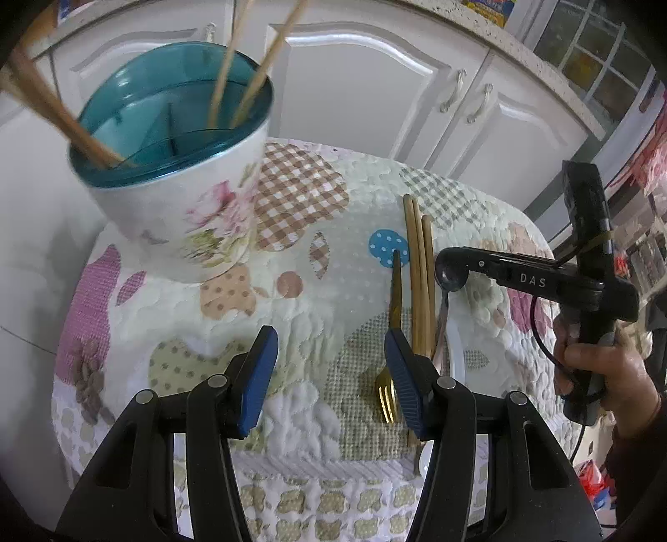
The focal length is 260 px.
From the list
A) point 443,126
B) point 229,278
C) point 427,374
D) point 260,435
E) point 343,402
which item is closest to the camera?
point 427,374

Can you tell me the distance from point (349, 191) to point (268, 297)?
0.136 meters

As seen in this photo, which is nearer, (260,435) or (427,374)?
(427,374)

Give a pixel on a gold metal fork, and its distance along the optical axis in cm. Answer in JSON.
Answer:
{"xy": [396, 305], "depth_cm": 19.5}

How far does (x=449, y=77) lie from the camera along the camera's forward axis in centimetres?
33.3

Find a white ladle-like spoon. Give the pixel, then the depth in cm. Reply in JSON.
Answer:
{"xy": [455, 355], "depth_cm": 17.9}

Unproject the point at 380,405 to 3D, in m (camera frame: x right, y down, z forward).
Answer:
(0.035, 0.090, 0.157)

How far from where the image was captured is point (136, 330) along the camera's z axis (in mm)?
144

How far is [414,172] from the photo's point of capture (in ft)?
0.953

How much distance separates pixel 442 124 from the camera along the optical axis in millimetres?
433

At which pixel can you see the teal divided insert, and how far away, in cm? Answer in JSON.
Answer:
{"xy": [175, 167], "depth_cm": 8.0}

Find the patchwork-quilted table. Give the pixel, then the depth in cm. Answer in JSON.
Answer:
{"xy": [292, 259], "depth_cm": 19.9}

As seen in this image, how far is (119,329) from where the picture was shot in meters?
0.140

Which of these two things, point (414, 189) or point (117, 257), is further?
point (414, 189)

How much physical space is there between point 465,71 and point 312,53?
27.8 cm

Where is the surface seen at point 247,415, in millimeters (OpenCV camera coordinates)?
(-26, 46, 70)

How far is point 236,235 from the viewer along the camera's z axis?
15.7 centimetres

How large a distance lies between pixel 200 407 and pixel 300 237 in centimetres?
16.4

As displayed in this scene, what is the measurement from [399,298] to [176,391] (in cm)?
17.8

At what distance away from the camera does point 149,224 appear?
0.324 ft

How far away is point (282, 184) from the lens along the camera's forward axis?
236 mm
